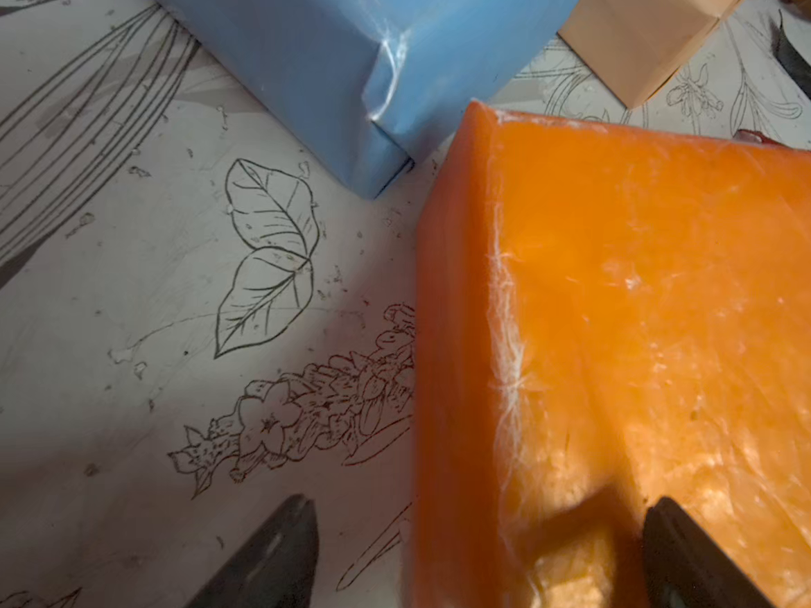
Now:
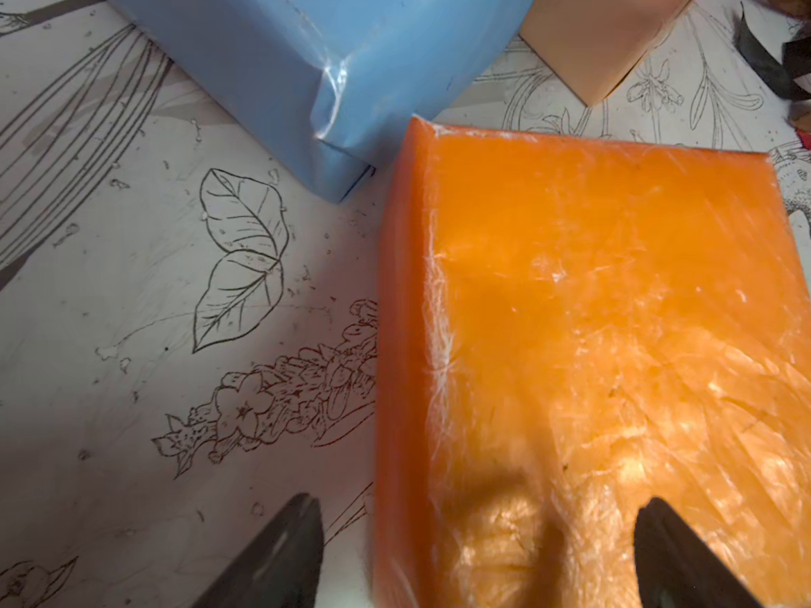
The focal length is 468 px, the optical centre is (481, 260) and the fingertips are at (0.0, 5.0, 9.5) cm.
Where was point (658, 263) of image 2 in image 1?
[737, 271]
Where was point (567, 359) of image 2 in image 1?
[644, 376]
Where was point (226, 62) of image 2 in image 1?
[264, 39]
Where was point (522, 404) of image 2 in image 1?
[598, 426]
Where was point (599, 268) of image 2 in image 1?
[675, 275]
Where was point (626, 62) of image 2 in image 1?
[673, 61]
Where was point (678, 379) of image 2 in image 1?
[763, 401]
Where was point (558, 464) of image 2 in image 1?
[638, 496]
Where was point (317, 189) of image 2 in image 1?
[353, 183]
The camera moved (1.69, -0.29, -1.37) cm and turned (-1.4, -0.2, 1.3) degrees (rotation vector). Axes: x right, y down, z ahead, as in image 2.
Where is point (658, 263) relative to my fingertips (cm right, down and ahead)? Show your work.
Match in image 1: (737, 271)
Lens distortion: small
Corrected for the turn = (737, 271) rotated by (1.4, 0.2, -1.3) degrees = (739, 254)
Parallax in x = 739 - 658 = 81 px
Pixels from centre = 739 - 481 = 258 px
Depth = (focal length * move right - pixels from centre * move ahead) / parallax = (468 * 1.69 - 258 * (-1.37)) / 81 = (790.92 - (-353.46)) / 81 = 1144.38 / 81 = 14.1 cm
Right of the camera = (x - centre x) * depth / focal length = (658 - 481) * 14.1 / 468 = 5.3 cm
Down from the camera = (y - centre y) * depth / focal length = (263 - 260) * 14.1 / 468 = 0.1 cm
From the fingertips = (right, down, depth) - fingertips = (5.3, 0.1, 14.1) - (0.0, 5.0, 9.5) = (5.3, -4.9, 4.6) cm
Between the fingers? no
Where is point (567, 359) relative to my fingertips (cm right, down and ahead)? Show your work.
Match in image 1: (644, 376)
Lens distortion: small
Corrected for the turn = (644, 376) rotated by (1.4, 0.2, -1.3) degrees = (647, 360)
Parallax in x = 647 - 567 = 80 px
Pixels from centre = 647 - 481 = 166 px
Depth = (focal length * move right - pixels from centre * move ahead) / parallax = (468 * 1.69 - 166 * (-1.37)) / 80 = (790.92 - (-227.42)) / 80 = 1018.34 / 80 = 12.7 cm
Right of the camera ≈ 2.4 cm
Down from the camera ≈ 2.5 cm
From the fingertips = (right, down, depth) - fingertips = (2.4, 2.5, 12.7) - (0.0, 5.0, 9.5) = (2.4, -2.5, 3.2) cm
Between the fingers? no
